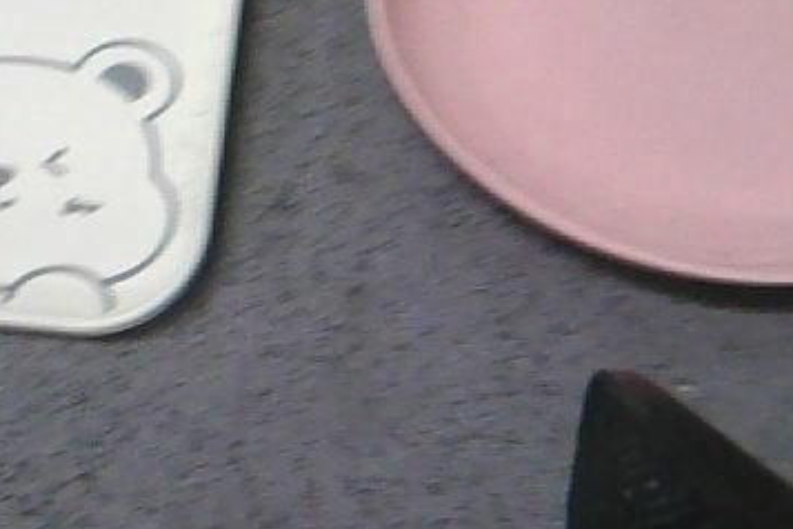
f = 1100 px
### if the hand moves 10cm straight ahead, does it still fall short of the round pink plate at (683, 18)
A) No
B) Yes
B) Yes

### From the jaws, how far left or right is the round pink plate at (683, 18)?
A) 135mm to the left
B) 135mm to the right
B) 135mm to the right

